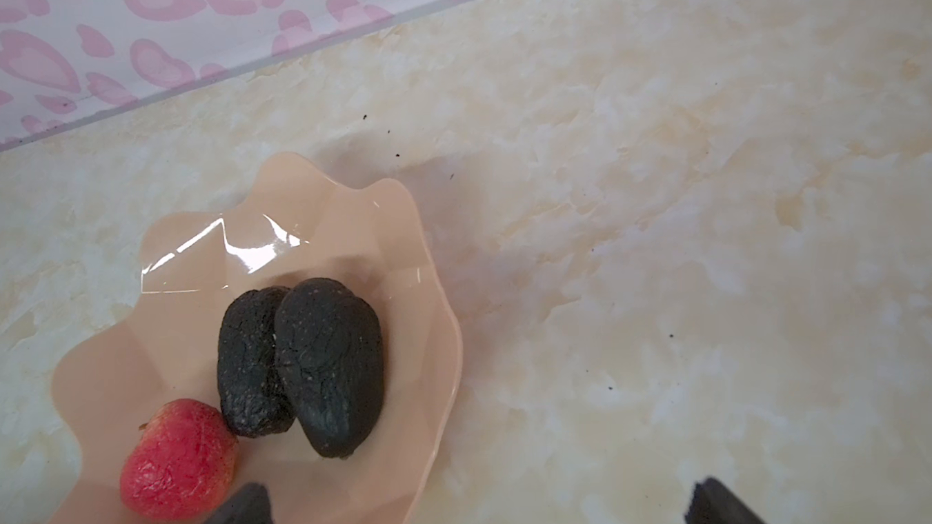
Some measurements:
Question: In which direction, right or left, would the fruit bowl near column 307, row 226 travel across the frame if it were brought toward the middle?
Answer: right

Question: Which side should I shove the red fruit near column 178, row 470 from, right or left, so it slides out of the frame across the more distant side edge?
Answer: left

